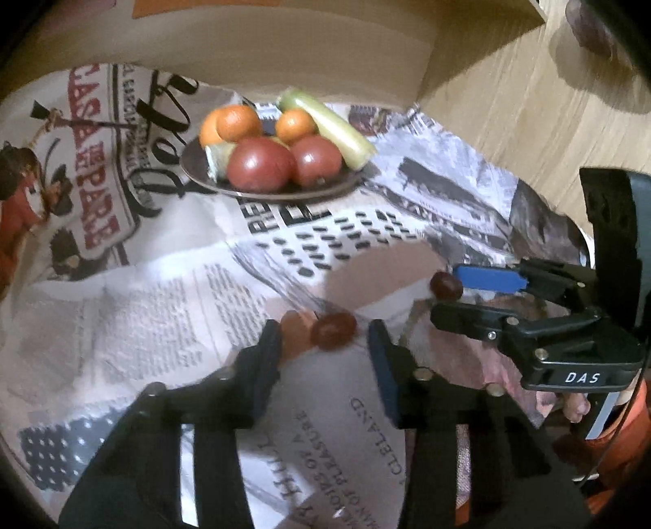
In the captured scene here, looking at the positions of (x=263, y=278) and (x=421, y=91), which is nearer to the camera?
(x=263, y=278)

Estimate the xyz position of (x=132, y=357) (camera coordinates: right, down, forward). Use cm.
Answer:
(-10.4, 5.1, 9.8)

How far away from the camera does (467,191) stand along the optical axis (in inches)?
12.02

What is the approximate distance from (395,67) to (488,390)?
0.504 meters

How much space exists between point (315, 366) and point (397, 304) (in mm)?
68

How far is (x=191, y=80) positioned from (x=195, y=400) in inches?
12.19

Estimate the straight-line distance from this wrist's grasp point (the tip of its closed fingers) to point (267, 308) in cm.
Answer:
3.6

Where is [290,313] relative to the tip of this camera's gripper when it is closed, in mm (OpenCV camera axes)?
(-20, -5, 11)

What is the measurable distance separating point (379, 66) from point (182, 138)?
1.158ft

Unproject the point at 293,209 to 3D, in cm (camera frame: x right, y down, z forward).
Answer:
(-2.7, -4.4, 20.6)

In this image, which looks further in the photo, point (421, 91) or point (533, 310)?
point (421, 91)

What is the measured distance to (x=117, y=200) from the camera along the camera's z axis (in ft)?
0.566

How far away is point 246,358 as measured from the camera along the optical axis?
8.6 centimetres

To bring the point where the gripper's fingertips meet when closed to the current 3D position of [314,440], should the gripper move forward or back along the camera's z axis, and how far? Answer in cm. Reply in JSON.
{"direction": "back", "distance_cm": 3.9}

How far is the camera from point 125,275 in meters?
0.132

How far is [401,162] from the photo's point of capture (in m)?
0.315

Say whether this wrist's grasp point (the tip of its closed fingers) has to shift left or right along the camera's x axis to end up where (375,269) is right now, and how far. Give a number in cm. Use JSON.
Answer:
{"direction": "right", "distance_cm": 3.6}

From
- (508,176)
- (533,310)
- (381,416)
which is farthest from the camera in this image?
(508,176)

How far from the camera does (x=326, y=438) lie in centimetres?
9.3

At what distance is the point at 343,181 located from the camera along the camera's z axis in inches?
8.38

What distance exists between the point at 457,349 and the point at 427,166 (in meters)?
0.284

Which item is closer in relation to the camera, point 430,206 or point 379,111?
point 430,206

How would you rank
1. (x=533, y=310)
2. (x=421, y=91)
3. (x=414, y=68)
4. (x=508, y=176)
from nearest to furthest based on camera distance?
(x=533, y=310) < (x=508, y=176) < (x=414, y=68) < (x=421, y=91)

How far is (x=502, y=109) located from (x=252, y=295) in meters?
0.439

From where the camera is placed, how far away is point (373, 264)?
0.178 meters

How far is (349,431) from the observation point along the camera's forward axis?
0.097 meters

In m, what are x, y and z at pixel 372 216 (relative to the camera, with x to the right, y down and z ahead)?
(0.041, -0.040, 0.215)
